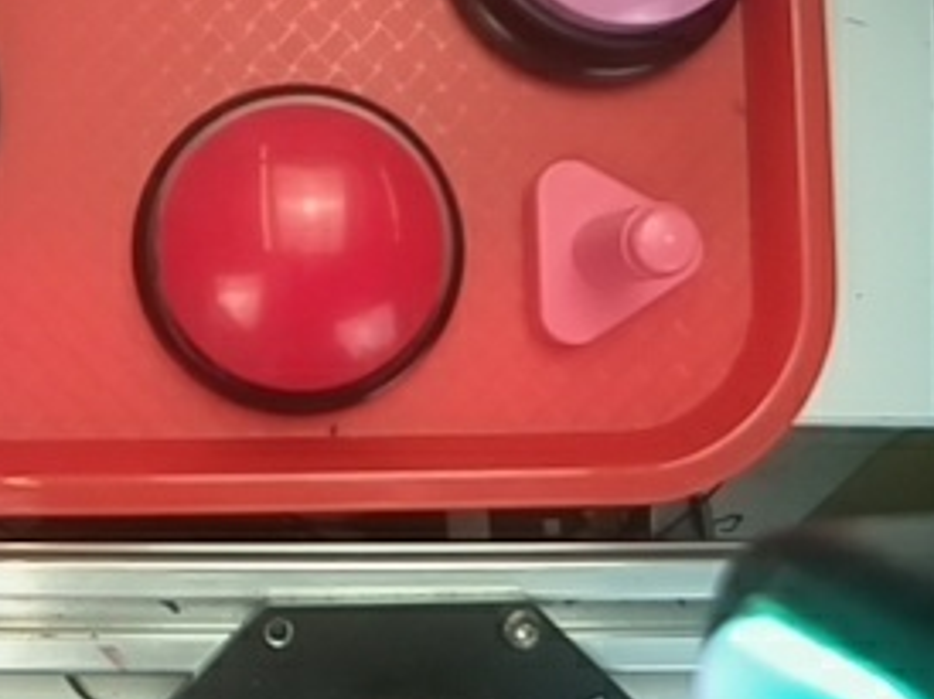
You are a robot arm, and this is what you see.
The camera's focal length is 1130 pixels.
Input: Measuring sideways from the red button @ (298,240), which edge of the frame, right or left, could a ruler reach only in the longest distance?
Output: right
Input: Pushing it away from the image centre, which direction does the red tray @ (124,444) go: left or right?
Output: left
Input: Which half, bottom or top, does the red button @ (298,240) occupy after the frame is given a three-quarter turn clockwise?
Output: bottom
